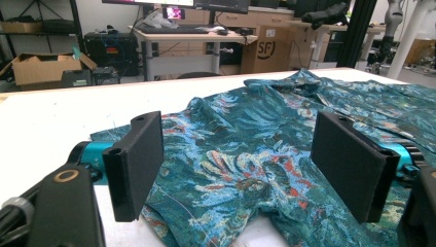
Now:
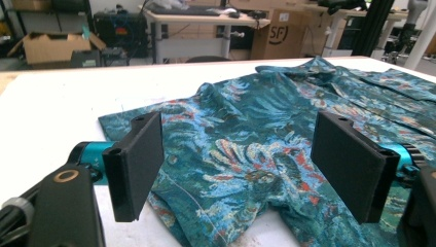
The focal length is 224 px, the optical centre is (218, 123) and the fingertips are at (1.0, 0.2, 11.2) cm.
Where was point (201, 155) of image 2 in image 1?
[192, 167]
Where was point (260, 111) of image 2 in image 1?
[249, 122]
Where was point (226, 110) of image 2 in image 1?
[216, 123]
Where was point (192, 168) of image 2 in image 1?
[184, 179]
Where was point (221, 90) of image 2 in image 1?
[211, 103]
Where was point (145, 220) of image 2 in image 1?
[138, 233]
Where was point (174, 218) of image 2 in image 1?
[167, 229]
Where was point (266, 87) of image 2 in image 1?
[255, 100]
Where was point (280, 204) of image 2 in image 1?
[269, 209]
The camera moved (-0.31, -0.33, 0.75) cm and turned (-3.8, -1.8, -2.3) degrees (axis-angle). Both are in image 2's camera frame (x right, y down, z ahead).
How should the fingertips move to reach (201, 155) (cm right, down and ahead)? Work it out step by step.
Match in image 1: (192, 167)
Lens distortion: small
With the camera's turn undone = (192, 167) rotated by (3.8, 1.8, 2.3) degrees = (198, 151)
Disparity in y = 151 - 155 = -4 px, too small to triangulate
Depth by eye ~ 20.3 cm
Right of the camera = (x - centre x) * depth / focal length = (201 - 218) * 20.3 / 224 = -1.5 cm
Down from the camera = (y - centre y) * depth / focal length = (155 - 123) * 20.3 / 224 = 2.9 cm
Offset = (right, down, depth) - fingertips = (-1.5, 2.9, 20.3) - (1.0, 0.2, 11.2) = (-2.5, 2.7, 9.1) cm
If I closed now, would that point be between the fingertips? no
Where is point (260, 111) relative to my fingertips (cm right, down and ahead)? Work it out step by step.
Match in image 1: (249, 122)
Lens distortion: small
With the camera's turn undone = (249, 122) rotated by (3.8, 1.8, 2.3) degrees = (257, 108)
Disparity in x = 257 - 260 = -3 px, too small to triangulate
Depth by eye ~ 28.2 cm
Right of the camera = (x - centre x) * depth / focal length = (260 - 218) * 28.2 / 224 = 5.3 cm
Down from the camera = (y - centre y) * depth / focal length = (111 - 123) * 28.2 / 224 = -1.5 cm
Offset = (right, down, depth) - fingertips = (5.3, -1.5, 28.2) - (1.0, 0.2, 11.2) = (4.3, -1.7, 17.0) cm
If I closed now, would that point be between the fingertips? no
